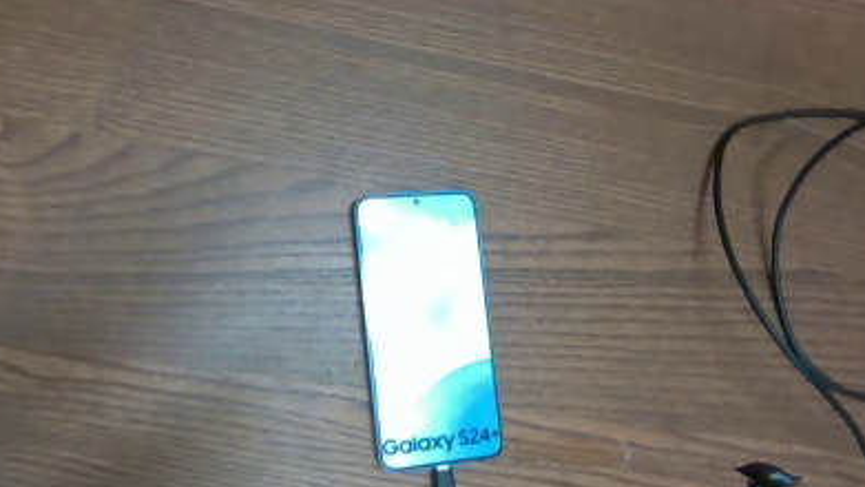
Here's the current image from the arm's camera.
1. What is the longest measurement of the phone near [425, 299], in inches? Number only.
6.2
